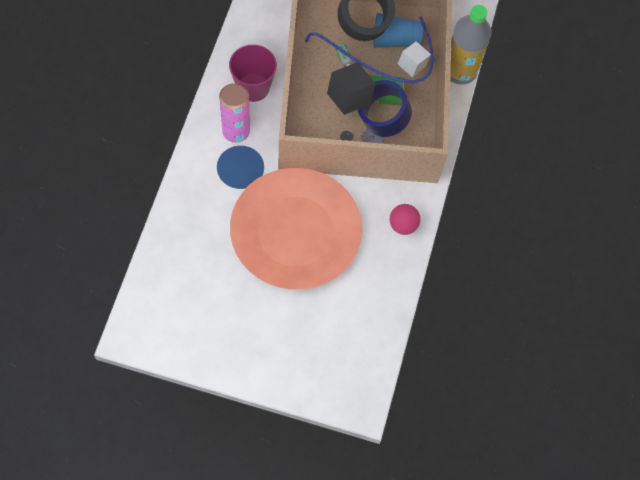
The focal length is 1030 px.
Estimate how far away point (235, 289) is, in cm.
182.0
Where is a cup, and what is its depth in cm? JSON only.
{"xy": [399, 32], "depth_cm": 197.1}
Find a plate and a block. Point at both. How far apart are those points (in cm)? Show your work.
Plate: at (296, 228), depth ~ 186.6 cm
Block: at (414, 59), depth ~ 188.8 cm
Gap across the image ~ 37.9 cm
Depth gap = 188.8 - 186.6 = 2.2 cm
Total distance = sqrt(gap across the image**2 + depth gap**2) = sqrt(37.9**2 + 2.2**2) = 38.0 cm
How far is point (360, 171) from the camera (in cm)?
189.5
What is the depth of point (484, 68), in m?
2.977
